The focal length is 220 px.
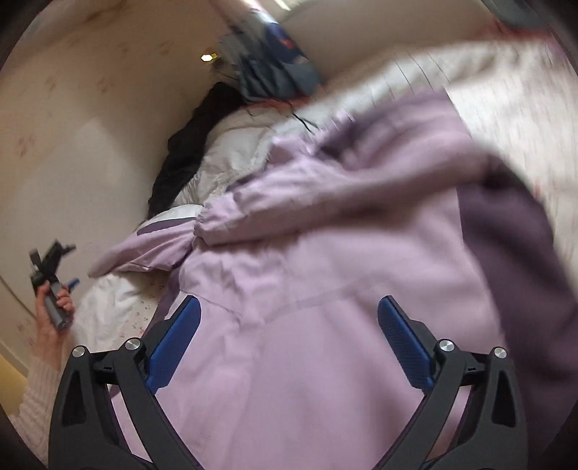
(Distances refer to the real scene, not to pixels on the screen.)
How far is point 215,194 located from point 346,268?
0.53 metres

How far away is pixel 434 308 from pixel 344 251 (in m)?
0.10

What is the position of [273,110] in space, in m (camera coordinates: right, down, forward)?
(-0.054, -0.445, 0.699)

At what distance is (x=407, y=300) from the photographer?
0.447ft

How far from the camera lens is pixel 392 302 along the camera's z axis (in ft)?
0.32

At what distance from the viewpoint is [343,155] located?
0.30 m

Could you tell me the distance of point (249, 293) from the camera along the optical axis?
23.3 centimetres

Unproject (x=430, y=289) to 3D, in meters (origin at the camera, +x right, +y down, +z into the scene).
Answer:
(0.099, 0.038, 0.129)

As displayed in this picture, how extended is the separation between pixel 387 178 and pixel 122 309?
20.76 inches

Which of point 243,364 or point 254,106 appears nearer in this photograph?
point 243,364

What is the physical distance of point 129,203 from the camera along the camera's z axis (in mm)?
733

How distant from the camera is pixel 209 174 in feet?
2.14

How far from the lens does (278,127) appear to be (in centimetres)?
62.6

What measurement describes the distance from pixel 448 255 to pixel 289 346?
0.14m

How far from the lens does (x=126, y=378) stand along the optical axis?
4.3cm

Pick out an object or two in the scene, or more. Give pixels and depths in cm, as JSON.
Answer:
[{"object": "gathered cuff", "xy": [224, 224], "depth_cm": 30.8}]

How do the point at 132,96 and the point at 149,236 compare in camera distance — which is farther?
the point at 132,96
